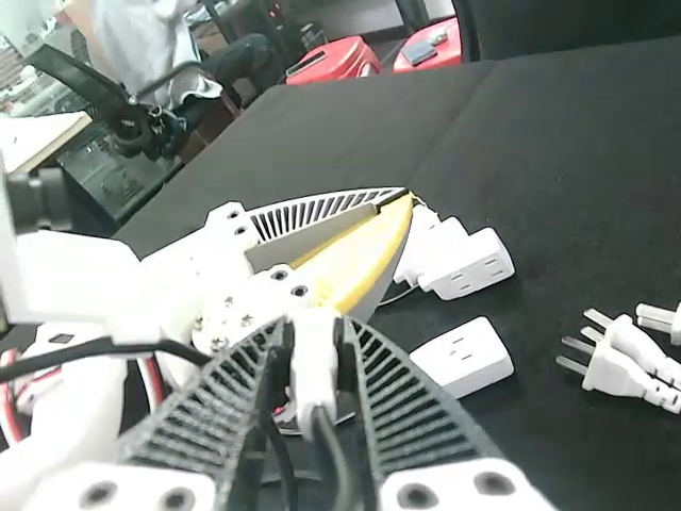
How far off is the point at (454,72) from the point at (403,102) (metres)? 0.060 m.
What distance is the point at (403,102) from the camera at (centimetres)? 51.4 cm.
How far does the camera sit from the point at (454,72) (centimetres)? 50.8 cm.
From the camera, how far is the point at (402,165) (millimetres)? 438 mm.
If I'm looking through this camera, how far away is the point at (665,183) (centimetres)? 29.3 cm.
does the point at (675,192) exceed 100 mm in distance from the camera Yes.
